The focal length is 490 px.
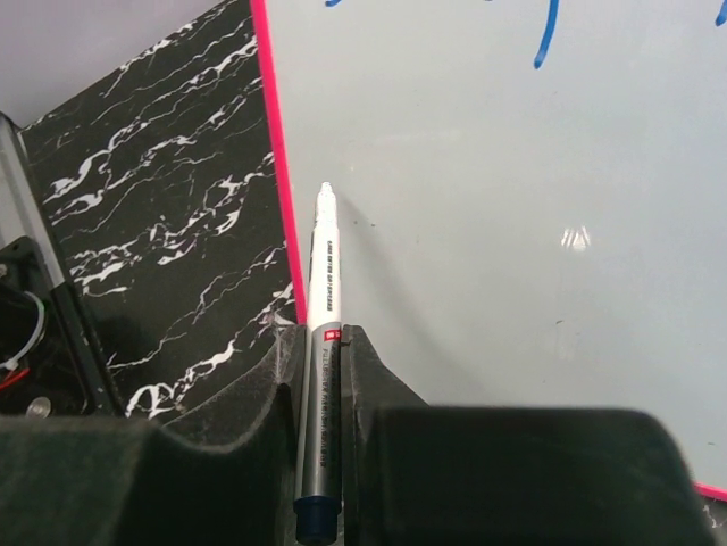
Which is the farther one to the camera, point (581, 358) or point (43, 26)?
point (43, 26)

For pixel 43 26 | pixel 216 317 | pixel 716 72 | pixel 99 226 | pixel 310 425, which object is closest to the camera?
pixel 310 425

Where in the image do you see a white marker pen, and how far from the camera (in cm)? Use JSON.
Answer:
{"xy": [325, 273], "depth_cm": 15.3}

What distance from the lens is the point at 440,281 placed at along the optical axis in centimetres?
22.5

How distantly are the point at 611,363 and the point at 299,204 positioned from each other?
0.511 feet

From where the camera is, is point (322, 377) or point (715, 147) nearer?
point (322, 377)

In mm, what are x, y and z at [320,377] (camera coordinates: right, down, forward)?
(-11, 26, 122)

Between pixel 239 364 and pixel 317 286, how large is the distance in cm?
21.4

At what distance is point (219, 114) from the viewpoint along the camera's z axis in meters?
0.464

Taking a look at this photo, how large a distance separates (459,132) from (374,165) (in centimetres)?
3.8

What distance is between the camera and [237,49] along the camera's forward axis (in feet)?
1.655

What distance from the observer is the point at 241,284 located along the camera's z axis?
37.1 centimetres

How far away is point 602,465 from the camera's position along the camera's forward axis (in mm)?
32

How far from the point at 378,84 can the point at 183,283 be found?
0.830ft

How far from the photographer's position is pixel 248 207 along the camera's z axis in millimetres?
404

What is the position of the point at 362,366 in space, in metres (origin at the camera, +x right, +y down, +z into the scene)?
(0.000, 0.020, 0.106)

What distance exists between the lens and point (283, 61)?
20.1 centimetres

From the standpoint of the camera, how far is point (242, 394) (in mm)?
89
